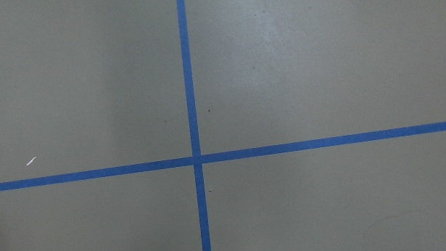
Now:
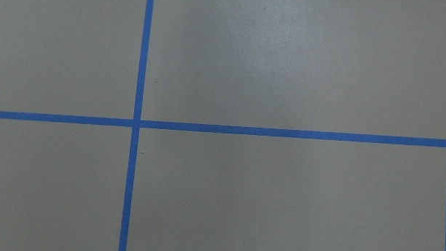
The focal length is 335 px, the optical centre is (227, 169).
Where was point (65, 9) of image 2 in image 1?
[93, 54]
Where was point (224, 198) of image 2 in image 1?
[312, 222]
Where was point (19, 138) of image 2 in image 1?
[71, 202]
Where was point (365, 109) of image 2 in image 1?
[443, 95]
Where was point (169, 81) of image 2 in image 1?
[223, 108]
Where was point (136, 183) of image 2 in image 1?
[212, 226]
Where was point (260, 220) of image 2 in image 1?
[358, 238]
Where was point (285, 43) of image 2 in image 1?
[339, 42]
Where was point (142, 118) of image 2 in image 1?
[202, 153]
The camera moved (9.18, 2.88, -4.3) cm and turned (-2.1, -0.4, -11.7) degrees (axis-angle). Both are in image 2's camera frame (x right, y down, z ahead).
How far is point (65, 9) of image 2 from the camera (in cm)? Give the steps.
In image 1: (93, 54)
Lens distortion: small
Without the rotation = (93, 54) rotated by (2.1, 0.4, 11.7) degrees = (121, 15)
Shift in x = 121 - 65 = 56 px
Pixels from centre = 121 - 227 = -106 px
Depth = (focal length · move right - pixels from centre · move ahead) / shift = (335 · 9.18 - (-106) · (-4.3)) / 56 = (3075.3 - 455.8) / 56 = 2619.5 / 56 = 46.8 cm
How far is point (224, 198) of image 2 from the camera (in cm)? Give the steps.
In image 1: (312, 222)
Lens distortion: small
Without the rotation = (312, 222) rotated by (2.1, 0.4, 11.7) degrees = (303, 226)
Shift in x = 303 - 224 = 79 px
Pixels from centre = 303 - 227 = 76 px
Depth = (focal length · move right - pixels from centre · move ahead) / shift = (335 · 9.18 - 76 · (-4.3)) / 79 = (3075.3 - (-326.8)) / 79 = 3402.1 / 79 = 43.1 cm
